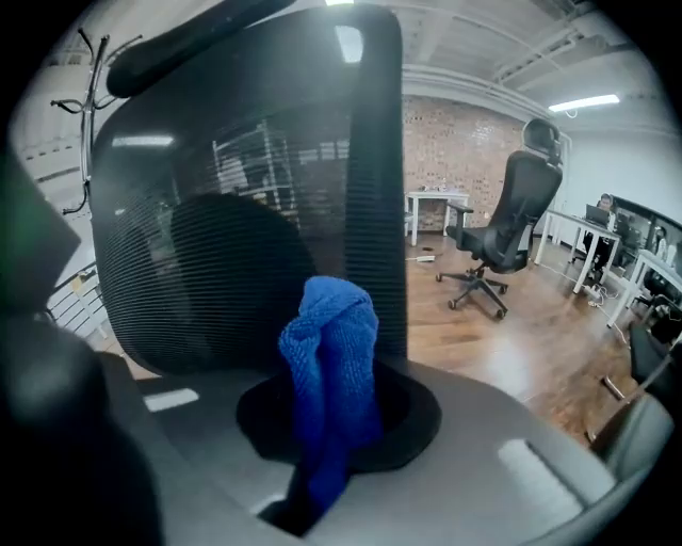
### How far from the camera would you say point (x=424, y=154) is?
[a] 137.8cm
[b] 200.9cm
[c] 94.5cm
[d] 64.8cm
[b]

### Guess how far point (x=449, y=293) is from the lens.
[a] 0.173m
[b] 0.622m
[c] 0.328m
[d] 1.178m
[d]

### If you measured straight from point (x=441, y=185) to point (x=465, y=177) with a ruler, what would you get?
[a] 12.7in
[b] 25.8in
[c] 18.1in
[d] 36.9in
[c]

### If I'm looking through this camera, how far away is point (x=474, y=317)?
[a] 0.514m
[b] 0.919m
[b]

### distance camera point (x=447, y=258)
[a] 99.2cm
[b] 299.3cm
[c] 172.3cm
[c]

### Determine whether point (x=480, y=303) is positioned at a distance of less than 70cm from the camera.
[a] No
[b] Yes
[a]

